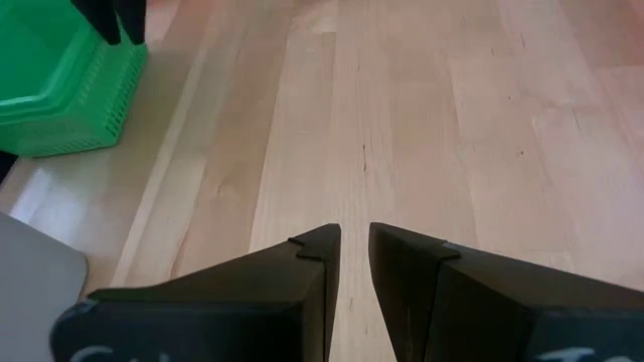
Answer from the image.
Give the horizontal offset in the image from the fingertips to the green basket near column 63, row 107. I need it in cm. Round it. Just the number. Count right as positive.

-20

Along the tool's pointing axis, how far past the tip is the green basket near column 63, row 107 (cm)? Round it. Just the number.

15

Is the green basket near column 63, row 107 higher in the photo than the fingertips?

yes

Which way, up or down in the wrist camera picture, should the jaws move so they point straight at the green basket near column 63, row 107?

up

